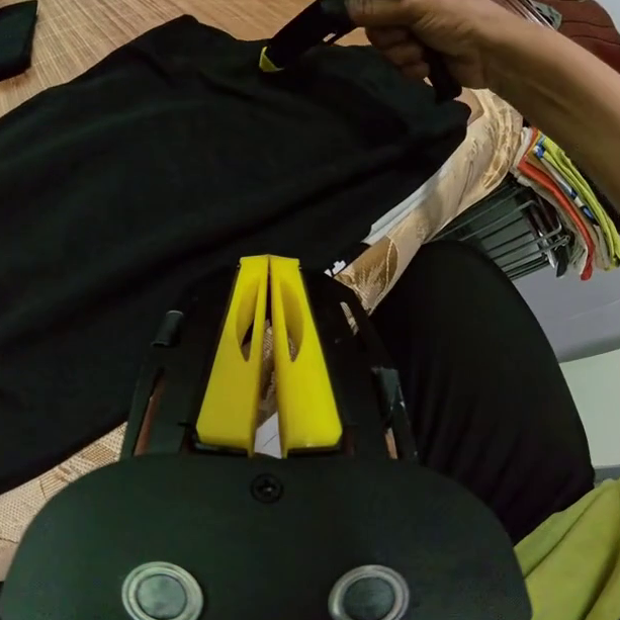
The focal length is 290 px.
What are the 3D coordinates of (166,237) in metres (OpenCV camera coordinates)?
(-0.080, -0.040, 0.143)

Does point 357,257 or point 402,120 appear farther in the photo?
point 402,120

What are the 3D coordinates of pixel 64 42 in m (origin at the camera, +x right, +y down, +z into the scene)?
(-0.254, -0.277, 0.134)

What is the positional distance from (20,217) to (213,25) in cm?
33.5

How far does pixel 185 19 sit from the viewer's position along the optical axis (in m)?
0.17

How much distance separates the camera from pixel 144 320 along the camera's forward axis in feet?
0.45

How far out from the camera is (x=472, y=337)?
24.7 cm

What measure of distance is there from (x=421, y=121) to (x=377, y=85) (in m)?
0.07

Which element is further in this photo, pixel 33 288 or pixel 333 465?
pixel 33 288

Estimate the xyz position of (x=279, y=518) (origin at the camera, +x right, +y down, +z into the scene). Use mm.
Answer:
(-4, 40, 47)

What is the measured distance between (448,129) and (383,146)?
0.14 metres

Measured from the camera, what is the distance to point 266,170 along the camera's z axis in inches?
7.12

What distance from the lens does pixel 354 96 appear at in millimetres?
246

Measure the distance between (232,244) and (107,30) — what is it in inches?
12.50

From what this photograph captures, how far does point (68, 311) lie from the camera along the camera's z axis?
0.12 m

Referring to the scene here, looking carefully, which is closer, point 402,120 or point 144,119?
point 144,119

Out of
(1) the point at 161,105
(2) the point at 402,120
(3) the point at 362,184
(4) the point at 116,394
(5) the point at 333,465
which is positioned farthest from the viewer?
(2) the point at 402,120

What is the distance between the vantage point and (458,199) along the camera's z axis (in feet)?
1.29

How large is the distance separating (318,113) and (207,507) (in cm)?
27.3

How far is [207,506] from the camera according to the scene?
4.6 cm

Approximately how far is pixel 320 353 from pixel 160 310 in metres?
0.10

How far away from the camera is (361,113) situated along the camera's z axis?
243 millimetres

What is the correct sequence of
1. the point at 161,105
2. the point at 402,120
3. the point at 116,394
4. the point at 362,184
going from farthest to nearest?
the point at 402,120
the point at 362,184
the point at 161,105
the point at 116,394
